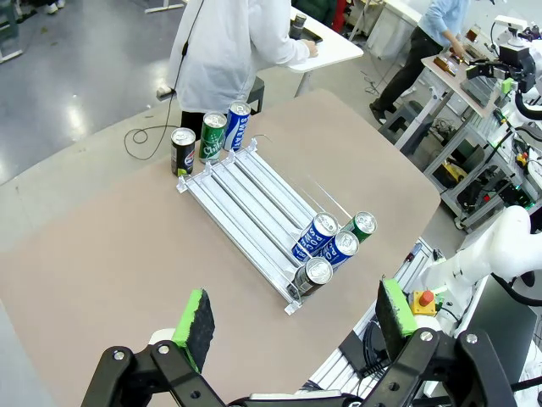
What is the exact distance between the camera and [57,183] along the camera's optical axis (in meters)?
1.469

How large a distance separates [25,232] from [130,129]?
3.089ft

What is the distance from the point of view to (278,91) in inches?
97.73

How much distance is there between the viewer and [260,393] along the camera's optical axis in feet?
1.667

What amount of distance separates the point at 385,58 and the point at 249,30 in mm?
3453

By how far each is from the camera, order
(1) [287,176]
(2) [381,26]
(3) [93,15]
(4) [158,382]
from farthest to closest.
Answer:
(2) [381,26] → (3) [93,15] → (1) [287,176] → (4) [158,382]

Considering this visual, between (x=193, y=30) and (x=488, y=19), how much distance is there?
15.740 feet

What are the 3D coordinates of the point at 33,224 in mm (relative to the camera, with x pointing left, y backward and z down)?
(1276, -1302, 92)

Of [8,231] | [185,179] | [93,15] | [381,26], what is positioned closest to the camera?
[185,179]

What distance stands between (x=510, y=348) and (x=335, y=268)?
826 millimetres

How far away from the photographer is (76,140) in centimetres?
166.0

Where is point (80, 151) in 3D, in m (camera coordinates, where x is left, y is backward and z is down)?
(1.172, -1.626, -0.345)

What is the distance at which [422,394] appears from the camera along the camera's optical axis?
0.691 meters

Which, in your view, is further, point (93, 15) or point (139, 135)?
point (93, 15)

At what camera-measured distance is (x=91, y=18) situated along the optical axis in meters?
2.474

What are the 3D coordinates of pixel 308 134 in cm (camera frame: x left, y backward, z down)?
(-11.6, -91.0, -22.1)

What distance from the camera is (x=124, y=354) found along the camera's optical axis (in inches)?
3.43

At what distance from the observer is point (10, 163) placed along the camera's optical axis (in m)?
1.426

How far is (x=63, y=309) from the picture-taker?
475 millimetres

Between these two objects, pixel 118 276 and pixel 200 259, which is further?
pixel 200 259

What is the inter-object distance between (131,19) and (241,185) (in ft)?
9.983

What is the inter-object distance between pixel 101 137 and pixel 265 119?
136.8cm
